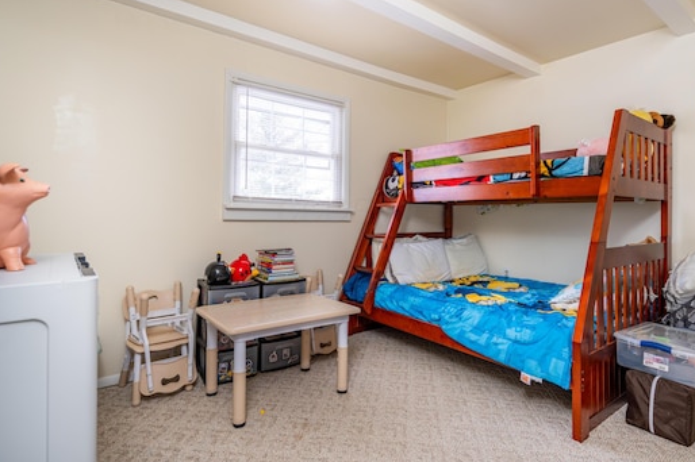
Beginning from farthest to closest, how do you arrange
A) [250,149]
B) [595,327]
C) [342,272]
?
[342,272], [250,149], [595,327]

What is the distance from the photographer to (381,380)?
2691 millimetres

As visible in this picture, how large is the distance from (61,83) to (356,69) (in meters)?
2.26

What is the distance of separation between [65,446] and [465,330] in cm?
211

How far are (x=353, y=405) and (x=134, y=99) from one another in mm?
2429

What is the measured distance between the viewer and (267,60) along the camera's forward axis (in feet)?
10.5

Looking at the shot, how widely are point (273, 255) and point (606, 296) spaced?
7.29ft

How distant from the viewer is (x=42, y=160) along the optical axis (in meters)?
2.38

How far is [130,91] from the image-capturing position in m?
2.63

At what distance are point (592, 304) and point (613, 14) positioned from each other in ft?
6.95

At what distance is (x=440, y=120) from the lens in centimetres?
443

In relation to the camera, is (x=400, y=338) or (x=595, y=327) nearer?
(x=595, y=327)

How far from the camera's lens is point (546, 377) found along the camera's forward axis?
2056 mm

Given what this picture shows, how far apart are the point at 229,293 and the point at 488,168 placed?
2.01m

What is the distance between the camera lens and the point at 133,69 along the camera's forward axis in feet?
8.63

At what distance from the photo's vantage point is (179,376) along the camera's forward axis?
255 centimetres

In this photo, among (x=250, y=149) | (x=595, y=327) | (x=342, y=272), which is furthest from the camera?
(x=342, y=272)

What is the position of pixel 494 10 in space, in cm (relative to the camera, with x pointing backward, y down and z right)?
(-263, -156, 104)

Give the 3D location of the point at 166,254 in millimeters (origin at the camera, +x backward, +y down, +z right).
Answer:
(-2833, 159, -1269)

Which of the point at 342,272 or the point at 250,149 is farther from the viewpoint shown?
the point at 342,272

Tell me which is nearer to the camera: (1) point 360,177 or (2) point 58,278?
(2) point 58,278

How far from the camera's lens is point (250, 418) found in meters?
2.24

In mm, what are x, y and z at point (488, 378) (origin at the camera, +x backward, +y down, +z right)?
(-2702, 1009, 975)
